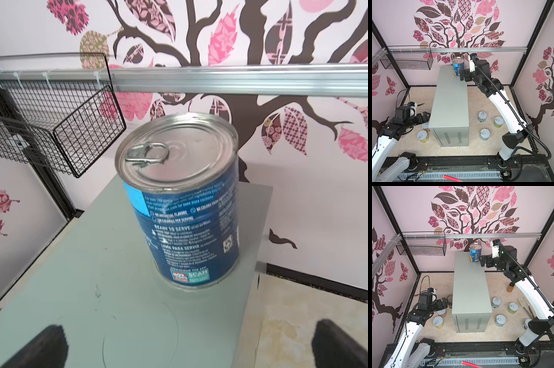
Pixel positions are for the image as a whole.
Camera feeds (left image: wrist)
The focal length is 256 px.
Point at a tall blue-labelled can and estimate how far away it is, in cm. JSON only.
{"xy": [184, 206], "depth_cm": 15.6}
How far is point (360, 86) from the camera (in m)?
0.320
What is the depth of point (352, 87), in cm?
32.4
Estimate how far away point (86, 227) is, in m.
0.291
